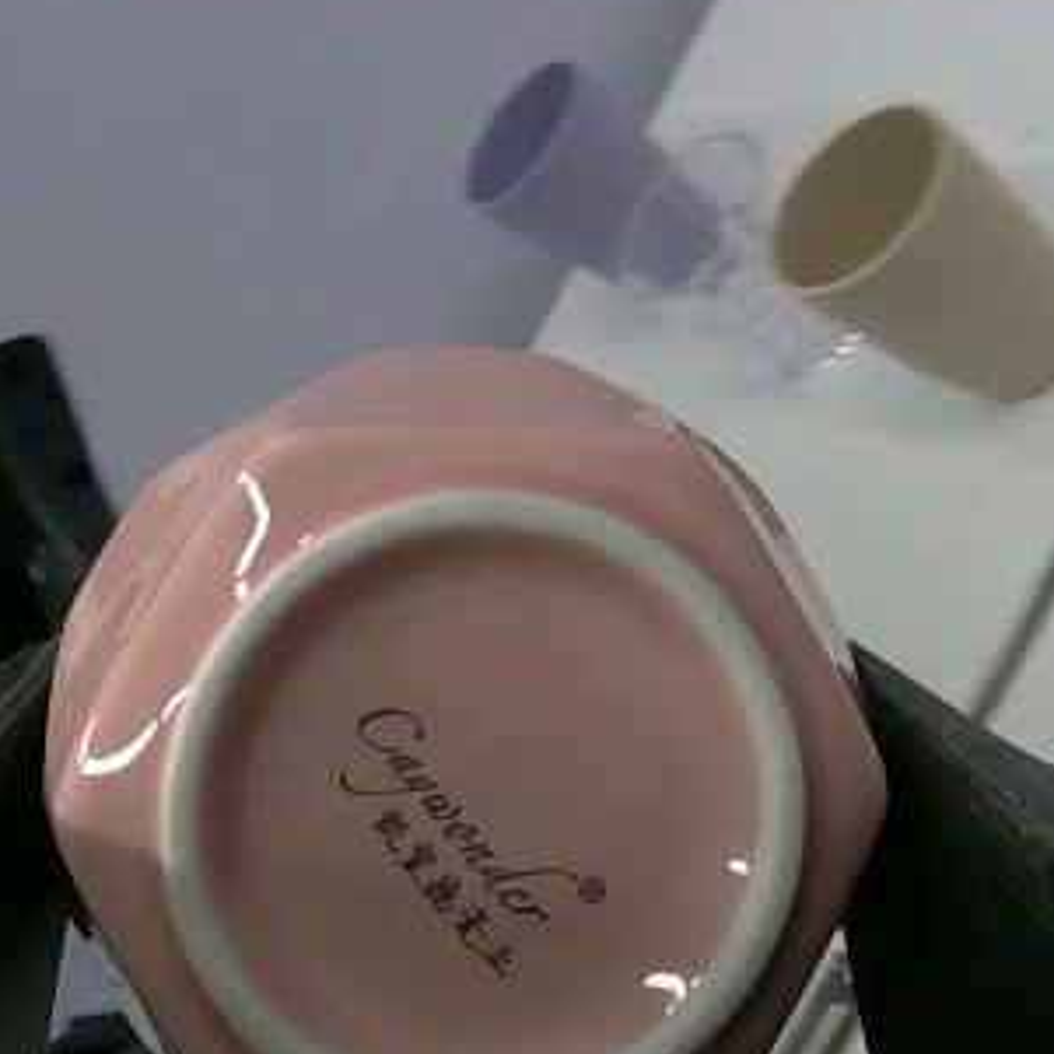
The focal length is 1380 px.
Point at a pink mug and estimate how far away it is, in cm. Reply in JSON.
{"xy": [463, 772], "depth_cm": 9.7}
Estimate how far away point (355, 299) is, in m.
0.835
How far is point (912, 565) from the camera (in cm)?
52.3
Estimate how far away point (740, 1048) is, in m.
0.100
